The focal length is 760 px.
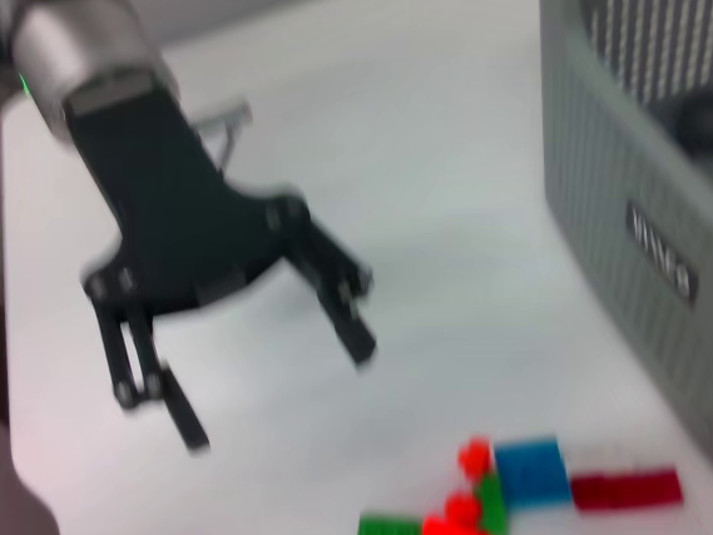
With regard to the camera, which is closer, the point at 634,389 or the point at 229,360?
the point at 634,389

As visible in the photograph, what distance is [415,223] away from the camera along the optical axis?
500 millimetres

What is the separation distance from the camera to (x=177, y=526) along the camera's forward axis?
0.396 meters

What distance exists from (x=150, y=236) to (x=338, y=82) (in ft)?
1.165

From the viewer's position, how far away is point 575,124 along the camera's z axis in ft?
1.193

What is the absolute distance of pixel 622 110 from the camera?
0.307 metres

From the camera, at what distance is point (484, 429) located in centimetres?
39.6

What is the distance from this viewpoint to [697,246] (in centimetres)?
28.6

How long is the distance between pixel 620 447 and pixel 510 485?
5.9 cm

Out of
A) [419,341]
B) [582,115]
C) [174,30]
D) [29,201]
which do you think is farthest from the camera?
[174,30]

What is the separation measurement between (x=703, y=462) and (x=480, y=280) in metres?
0.158

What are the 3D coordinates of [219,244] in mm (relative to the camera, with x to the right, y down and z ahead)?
(-52, -9, 292)

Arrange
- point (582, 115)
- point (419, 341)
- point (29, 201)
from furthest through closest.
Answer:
point (29, 201) > point (419, 341) > point (582, 115)

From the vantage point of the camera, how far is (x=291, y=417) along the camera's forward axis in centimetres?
42.3

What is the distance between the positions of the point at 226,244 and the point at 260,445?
0.164 metres

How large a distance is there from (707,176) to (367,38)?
0.303m

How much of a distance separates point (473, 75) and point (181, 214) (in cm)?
35.4

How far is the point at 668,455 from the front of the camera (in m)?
0.369

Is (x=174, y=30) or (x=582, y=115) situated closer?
(x=582, y=115)

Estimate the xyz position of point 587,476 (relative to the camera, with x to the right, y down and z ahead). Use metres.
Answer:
(0.111, 0.100, 0.362)

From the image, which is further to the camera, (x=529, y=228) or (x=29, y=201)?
(x=29, y=201)

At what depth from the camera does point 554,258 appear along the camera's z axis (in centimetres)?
45.8

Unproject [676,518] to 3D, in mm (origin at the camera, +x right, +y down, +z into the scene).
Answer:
(148, 117, 351)
